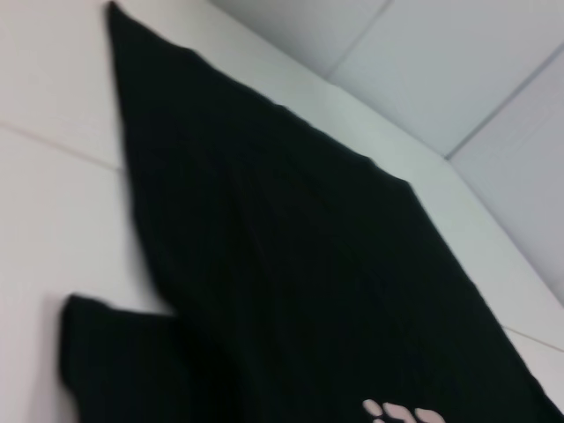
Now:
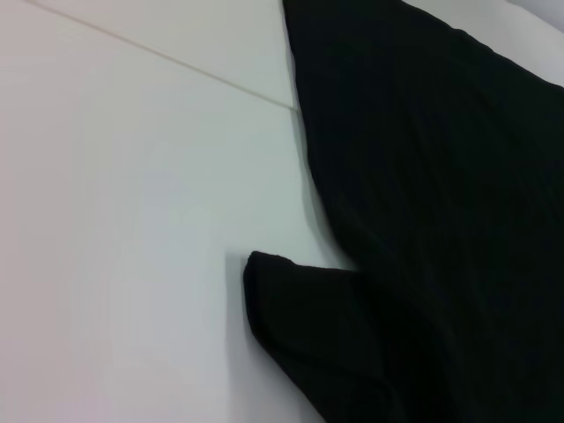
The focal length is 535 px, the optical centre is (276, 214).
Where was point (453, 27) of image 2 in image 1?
[276, 103]
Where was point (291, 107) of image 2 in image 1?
[116, 168]
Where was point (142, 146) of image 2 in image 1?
out of view
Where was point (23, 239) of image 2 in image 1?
out of view
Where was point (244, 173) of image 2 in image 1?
[66, 225]
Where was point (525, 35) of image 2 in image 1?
[340, 115]
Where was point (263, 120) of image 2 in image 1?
[89, 177]
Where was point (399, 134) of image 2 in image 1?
[222, 194]
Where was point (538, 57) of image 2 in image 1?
[350, 134]
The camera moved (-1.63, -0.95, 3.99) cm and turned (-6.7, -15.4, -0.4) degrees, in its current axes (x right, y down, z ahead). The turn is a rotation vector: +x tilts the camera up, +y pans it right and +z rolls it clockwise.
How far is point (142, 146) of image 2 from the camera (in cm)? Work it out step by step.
Same point in image 1: out of view, so can't triangulate
Estimated depth ~ 25.8 cm
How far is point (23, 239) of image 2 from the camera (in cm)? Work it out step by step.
Same point in image 1: out of view, so can't triangulate
Estimated depth ~ 19.7 cm
